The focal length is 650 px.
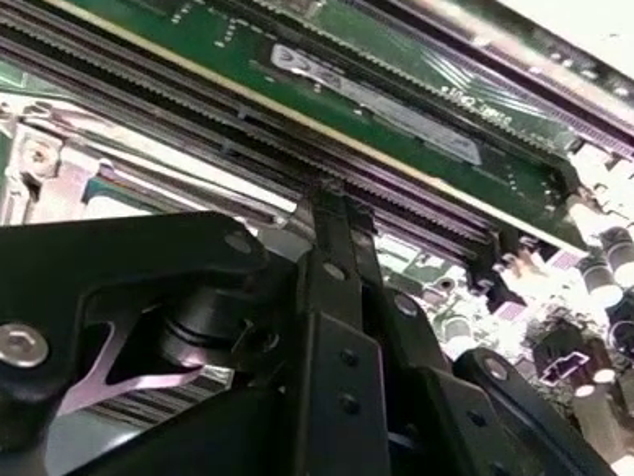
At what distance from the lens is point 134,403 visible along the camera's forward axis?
22.4cm

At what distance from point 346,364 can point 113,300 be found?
0.111ft

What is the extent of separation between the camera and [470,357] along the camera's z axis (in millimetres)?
118

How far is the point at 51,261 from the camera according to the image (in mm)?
84

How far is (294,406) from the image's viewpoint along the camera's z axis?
7.8cm

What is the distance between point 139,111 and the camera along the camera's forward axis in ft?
0.49

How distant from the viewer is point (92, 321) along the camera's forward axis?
0.286 ft

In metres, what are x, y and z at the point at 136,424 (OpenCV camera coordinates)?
(-0.066, 0.069, 0.232)

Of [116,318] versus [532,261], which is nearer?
[116,318]

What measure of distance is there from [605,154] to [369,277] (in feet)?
0.23

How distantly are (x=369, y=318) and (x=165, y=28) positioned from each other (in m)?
0.06

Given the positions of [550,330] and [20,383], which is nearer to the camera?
[20,383]

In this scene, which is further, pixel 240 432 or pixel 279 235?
pixel 279 235

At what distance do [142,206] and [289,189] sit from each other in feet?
0.12

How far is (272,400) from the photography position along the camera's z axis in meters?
0.09

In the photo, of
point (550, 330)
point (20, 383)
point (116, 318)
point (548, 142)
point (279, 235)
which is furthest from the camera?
point (550, 330)

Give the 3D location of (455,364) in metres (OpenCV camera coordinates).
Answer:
(0.025, 0.023, 0.119)

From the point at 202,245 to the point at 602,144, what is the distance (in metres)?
0.10

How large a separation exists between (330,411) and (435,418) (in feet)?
0.07

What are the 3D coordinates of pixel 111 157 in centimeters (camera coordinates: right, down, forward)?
(-5.1, -2.0, 15.9)

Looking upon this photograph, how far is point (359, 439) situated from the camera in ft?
0.25

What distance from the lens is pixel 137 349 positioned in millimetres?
104

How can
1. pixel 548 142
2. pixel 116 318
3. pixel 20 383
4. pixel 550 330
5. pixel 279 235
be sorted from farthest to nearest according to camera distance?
pixel 550 330, pixel 548 142, pixel 279 235, pixel 116 318, pixel 20 383
